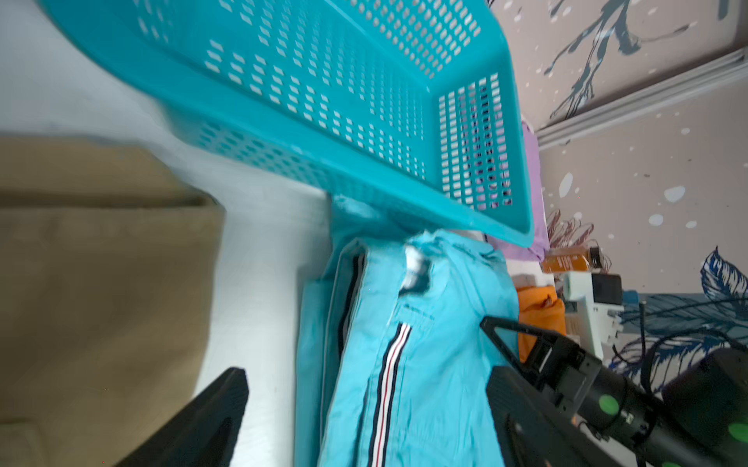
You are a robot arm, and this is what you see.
| jaw tips to the basket @ <357, 96> forward along the gripper's pointing direction | 9.7 inches |
| the basket @ <357, 96> above/below tool axis (wrist cam) | Up 3.2 inches |
| fingertip-to-basket @ <357, 96> lateral offset | Left 0.6 inches |
